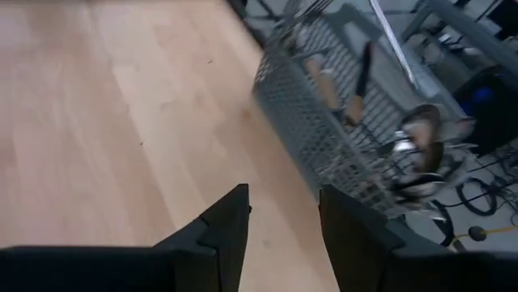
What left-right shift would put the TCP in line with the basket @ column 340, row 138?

right 0.088 m

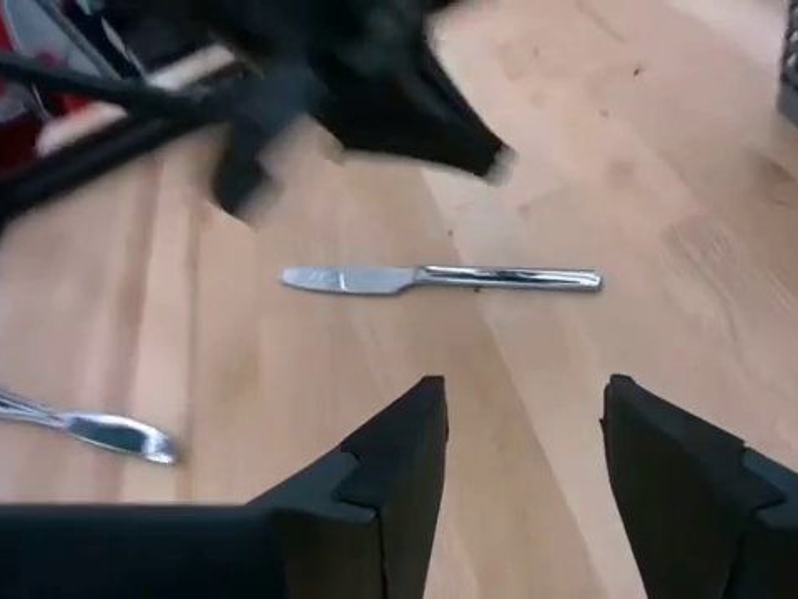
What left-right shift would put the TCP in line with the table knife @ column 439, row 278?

left 0.034 m

